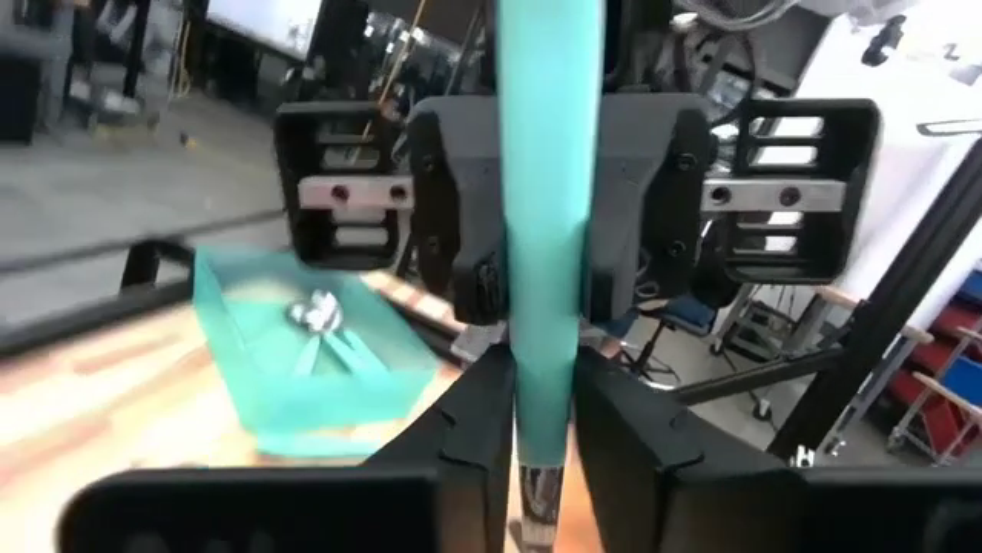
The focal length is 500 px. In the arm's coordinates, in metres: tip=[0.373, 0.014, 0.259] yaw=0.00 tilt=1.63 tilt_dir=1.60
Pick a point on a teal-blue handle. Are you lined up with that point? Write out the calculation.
Teal-blue handle: pixel (536, 200)
Spot straight below the gripper: (542, 367)
Gap right in the image ≈ -0.019 m
Gap up in the image ≈ -0.018 m (measured in the arm's xy plane; from this camera angle, the point appears above the landing spot)
Image right, in the arm's axes = (cos(yaw), sin(yaw)) = (cos(0.00), sin(0.00)) = (1.000, 0.000)
Image up, in the arm's axes = (-sin(yaw), cos(yaw)) = (0.000, 1.000)
Move = gap right · image right + gap up · image up = -0.019 · (1.000, 0.000) + (-0.018) · (0.000, 1.000) = (-0.019, -0.018) m
Goal = tip + move = (0.373, 0.014) + (-0.019, -0.018) = (0.354, -0.004) m
Distance to move = √((-0.019)² + (-0.018)²) = 0.026 m
Lined up (within 0.02 m)? 0.026 ≥ 0.02, so no
